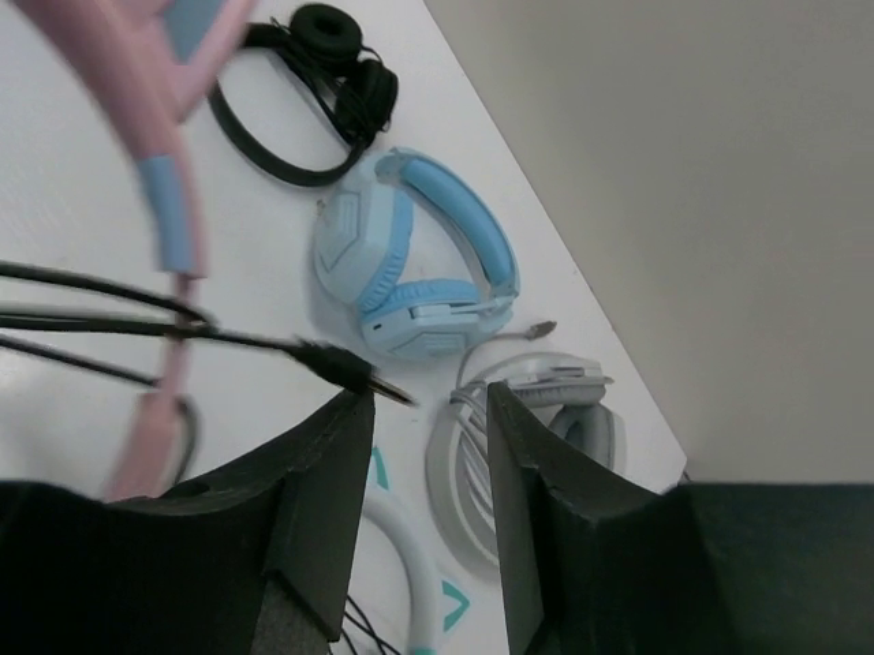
How far would the fingers have to move in a straight line to touch the plug at (348, 369)?

roughly 0.029 meters

